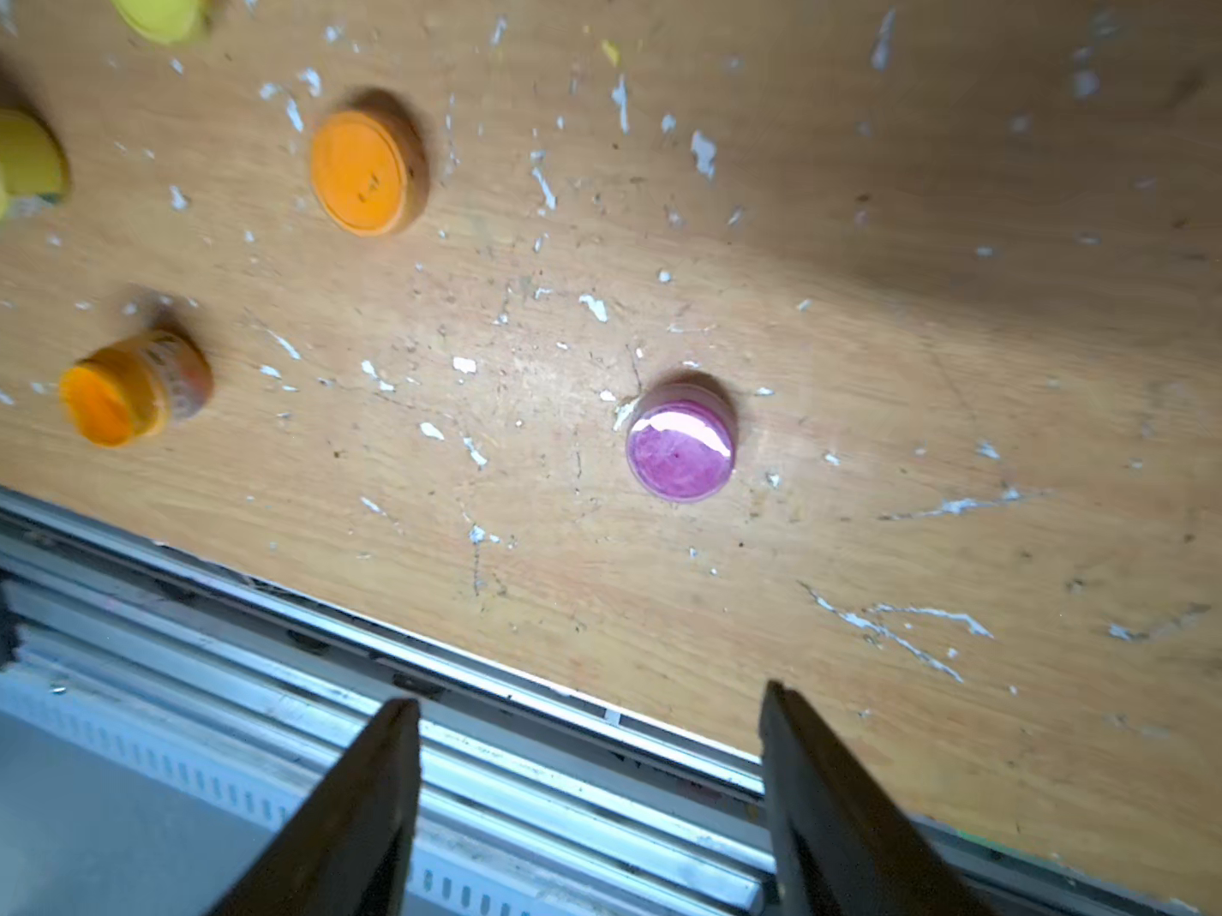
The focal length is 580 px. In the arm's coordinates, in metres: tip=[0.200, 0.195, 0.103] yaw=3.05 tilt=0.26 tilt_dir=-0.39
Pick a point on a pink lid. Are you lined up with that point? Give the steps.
Pink lid: pixel (680, 442)
Spot straight below the gripper: (651, 462)
Error right in the picture: about 0.008 m
Error up in the picture: about 0.007 m
Picture right, in the arm's axes = (cos(yaw), sin(yaw)) = (cos(3.05), sin(3.05)) = (-0.996, 0.091)
Picture up, in the arm's axes = (-sin(yaw), cos(yaw)) = (-0.091, -0.996)
Move = error right * picture right + error up * picture up = 0.008 * (-0.996, 0.091) + 0.007 * (-0.091, -0.996) = (-0.009, -0.006) m
New position = tip + move = (0.200, 0.195) + (-0.009, -0.006) = (0.191, 0.189) m
Length of the move = sqrt((-0.009)^2 + (-0.006)^2) = 0.011 m
Lined up (within 0.02 m)? 0.011 < 0.02, so yes
